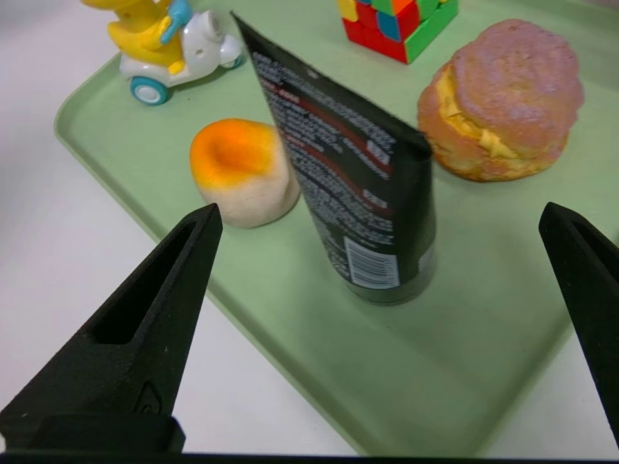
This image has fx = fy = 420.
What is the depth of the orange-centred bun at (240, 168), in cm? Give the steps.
Real span ≈ 6.2 cm
Opposite edges: (220, 120), (264, 224)
Span in pixels = √((264 - 220)² + (224 - 120)²) = 113 px
Depth = focal length · real span / span in pixels = 420 · 6.2 / 113 = 23.0 cm
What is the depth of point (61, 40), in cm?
40.6
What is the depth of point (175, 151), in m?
0.290
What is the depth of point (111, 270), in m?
0.261
